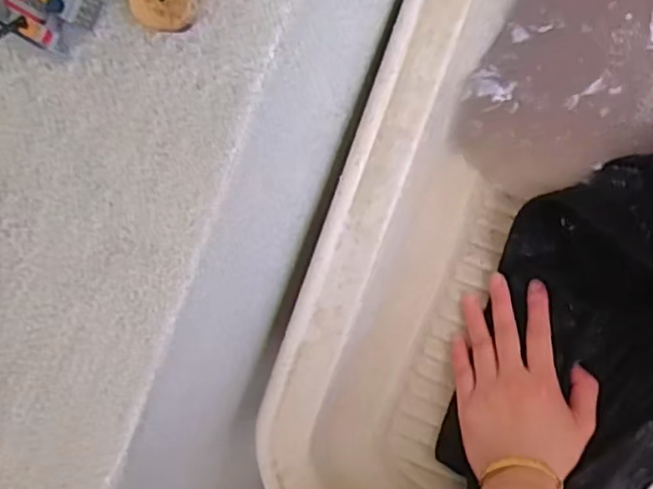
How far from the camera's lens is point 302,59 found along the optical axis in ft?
1.195

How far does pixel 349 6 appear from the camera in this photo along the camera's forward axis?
1.299 feet

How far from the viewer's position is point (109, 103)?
0.358 m

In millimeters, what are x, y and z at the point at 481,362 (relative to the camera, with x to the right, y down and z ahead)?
(118, 90, 474)

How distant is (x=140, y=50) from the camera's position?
1.158ft

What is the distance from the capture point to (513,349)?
1.538 ft

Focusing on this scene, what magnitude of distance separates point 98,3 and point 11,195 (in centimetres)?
11.2

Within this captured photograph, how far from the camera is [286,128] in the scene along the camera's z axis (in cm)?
38.7

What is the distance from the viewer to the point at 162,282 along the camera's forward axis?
0.356 metres

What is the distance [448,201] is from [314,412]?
20.1cm

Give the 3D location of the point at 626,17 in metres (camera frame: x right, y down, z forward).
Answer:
(0.226, -0.170, 0.475)

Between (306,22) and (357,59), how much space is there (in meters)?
0.100

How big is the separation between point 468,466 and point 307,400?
0.131m

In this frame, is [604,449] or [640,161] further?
[640,161]

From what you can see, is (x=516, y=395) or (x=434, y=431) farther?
(x=434, y=431)

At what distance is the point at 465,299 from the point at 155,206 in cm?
25.6

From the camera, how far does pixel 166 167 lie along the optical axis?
1.159 ft

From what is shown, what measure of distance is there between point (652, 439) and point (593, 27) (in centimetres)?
31.4

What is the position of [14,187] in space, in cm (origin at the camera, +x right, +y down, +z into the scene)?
(-16.3, -2.9, 37.4)

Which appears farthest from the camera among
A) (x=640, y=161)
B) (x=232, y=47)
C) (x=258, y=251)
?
(x=640, y=161)

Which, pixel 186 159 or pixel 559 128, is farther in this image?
pixel 559 128

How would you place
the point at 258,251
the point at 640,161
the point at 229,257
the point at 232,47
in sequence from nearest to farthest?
the point at 232,47
the point at 229,257
the point at 258,251
the point at 640,161

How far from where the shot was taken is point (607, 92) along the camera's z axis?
48.7cm
